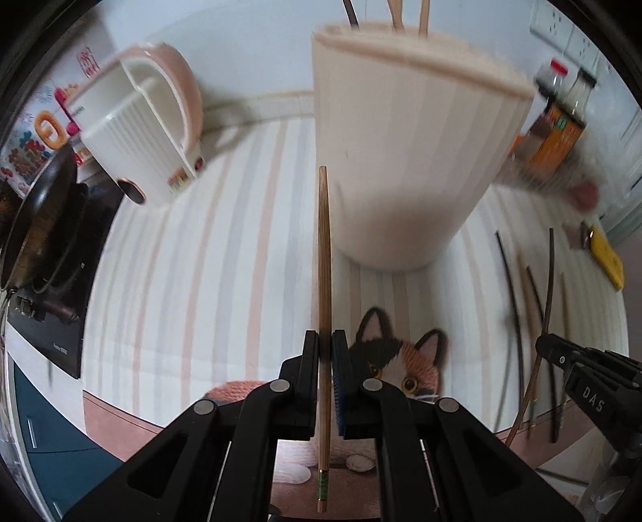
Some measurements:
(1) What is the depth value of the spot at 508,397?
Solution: 19.1 cm.
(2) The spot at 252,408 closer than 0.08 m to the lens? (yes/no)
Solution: Yes
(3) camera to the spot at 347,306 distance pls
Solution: I'd say 24.2 cm.
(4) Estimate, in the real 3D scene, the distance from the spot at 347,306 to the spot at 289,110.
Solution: The distance is about 33.6 cm.
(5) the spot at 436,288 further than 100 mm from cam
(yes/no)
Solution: Yes
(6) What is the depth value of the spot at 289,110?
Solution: The depth is 35.0 cm.
